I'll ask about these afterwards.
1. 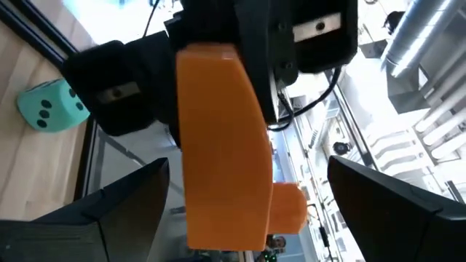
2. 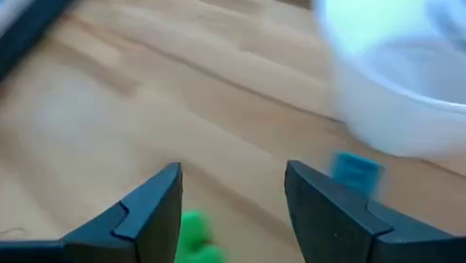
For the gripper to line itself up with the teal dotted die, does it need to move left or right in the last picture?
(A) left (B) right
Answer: B
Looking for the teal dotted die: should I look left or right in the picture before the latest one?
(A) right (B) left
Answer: B
